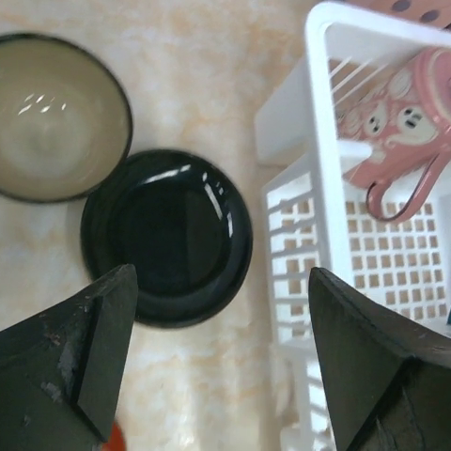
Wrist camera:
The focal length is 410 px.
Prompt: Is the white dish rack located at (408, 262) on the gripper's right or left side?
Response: The lateral correction needed for the white dish rack is to the right.

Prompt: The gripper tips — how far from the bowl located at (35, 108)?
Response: Distance from the fingertips to the bowl located at (35, 108): 0.250m.

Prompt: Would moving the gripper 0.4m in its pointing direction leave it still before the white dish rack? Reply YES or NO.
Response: NO

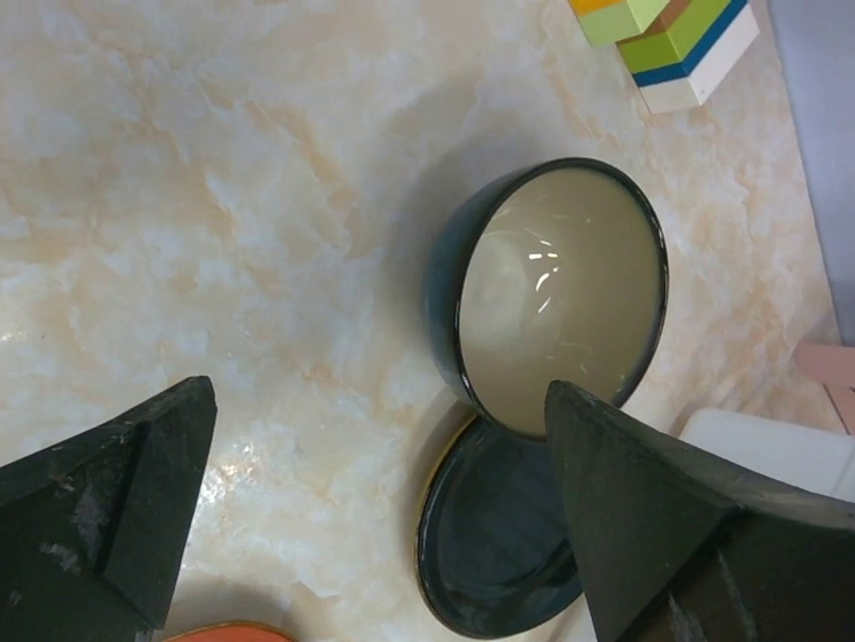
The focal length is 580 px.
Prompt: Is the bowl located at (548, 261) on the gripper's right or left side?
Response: The lateral correction needed for the bowl located at (548, 261) is to the right.

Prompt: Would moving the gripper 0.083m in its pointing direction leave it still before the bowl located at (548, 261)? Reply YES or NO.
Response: YES

